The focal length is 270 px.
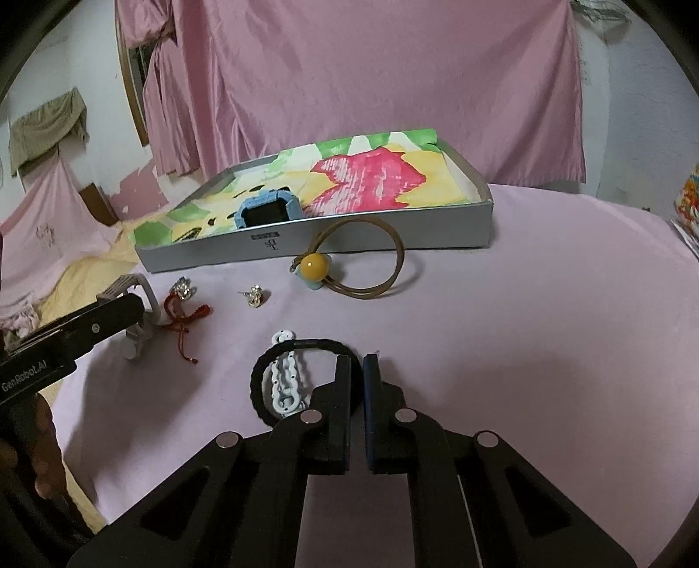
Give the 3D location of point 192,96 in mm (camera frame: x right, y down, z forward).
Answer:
(-635, -791, 706)

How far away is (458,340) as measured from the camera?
0.431ft

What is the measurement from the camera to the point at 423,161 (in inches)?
12.10

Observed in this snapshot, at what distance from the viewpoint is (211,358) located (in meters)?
0.146

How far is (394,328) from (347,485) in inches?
3.30

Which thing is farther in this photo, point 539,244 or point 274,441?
point 539,244

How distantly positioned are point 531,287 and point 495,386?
7.9 cm

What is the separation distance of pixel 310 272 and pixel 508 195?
227 millimetres

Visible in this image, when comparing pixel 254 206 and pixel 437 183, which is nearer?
pixel 254 206

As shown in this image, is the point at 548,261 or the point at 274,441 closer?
the point at 274,441

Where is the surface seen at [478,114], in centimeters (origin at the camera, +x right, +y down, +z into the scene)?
(44.6, -63.4, 70.9)

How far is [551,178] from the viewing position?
0.792 meters

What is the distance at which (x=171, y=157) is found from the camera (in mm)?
1134

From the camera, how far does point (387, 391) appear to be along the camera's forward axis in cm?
9.1

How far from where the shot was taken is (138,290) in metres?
0.150

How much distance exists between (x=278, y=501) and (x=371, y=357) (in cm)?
7.5

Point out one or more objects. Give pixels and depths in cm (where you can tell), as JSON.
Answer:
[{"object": "black hair tie", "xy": [301, 347]}, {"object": "pink cloth", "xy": [523, 327], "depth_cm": 12.8}, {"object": "white chain clip", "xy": [286, 379]}, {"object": "silver earring", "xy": [255, 295], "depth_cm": 17.3}, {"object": "red cord", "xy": [185, 322]}, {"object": "yellow bead", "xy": [314, 267], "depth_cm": 16.2}]

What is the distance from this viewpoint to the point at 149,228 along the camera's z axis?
0.243 metres
